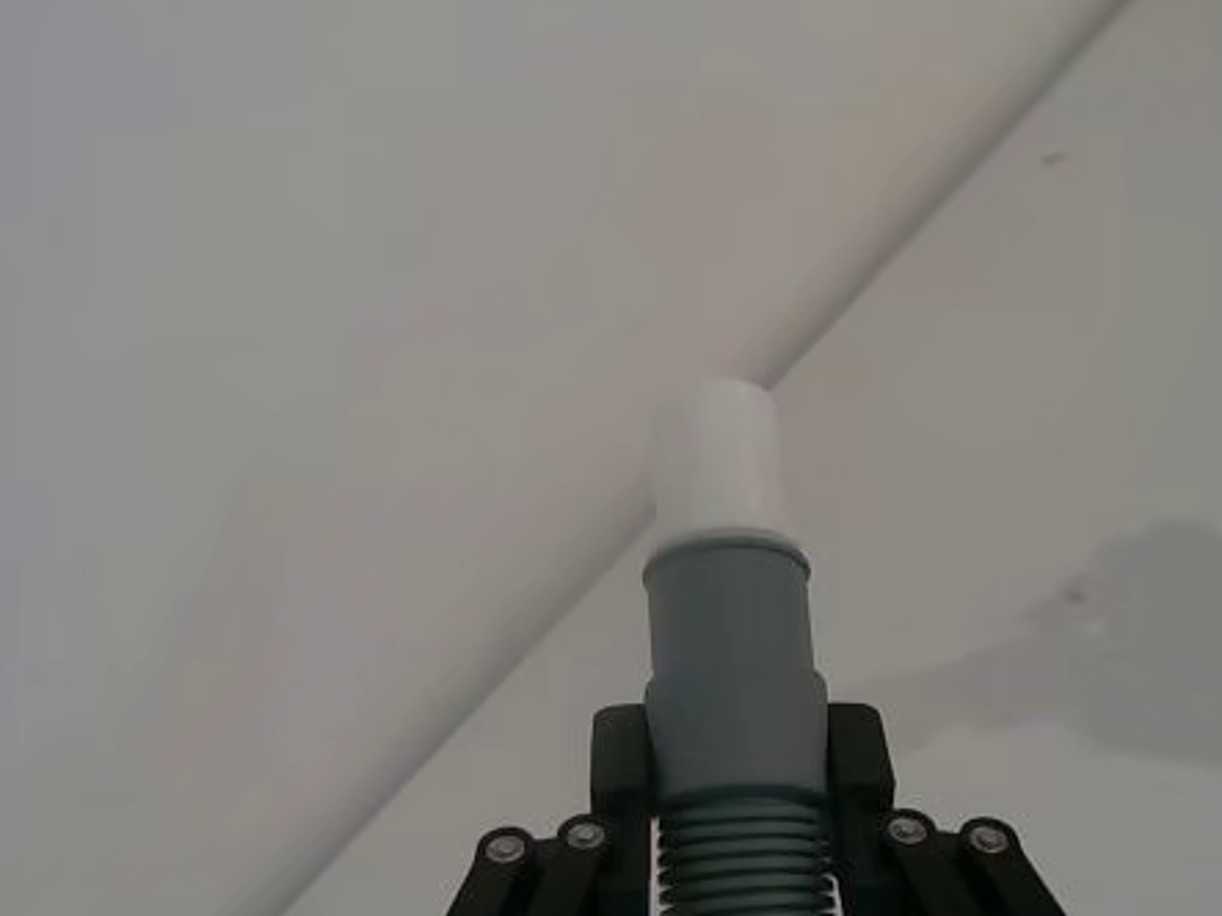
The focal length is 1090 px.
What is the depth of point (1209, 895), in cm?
29.2
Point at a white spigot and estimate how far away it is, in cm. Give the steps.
Location: (718, 467)
Edges: (653, 468), (780, 460)
Apparent span = √((780 − 653)² + (468 − 460)²) = 127 px
Actual span ≈ 1.9 cm
Distance from the camera = focal length × actual span / apparent span = 1090 × 1.9 / 127 = 16.3 cm
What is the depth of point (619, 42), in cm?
37.9
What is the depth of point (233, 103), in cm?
26.9
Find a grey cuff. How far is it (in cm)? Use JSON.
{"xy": [729, 646], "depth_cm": 14.8}
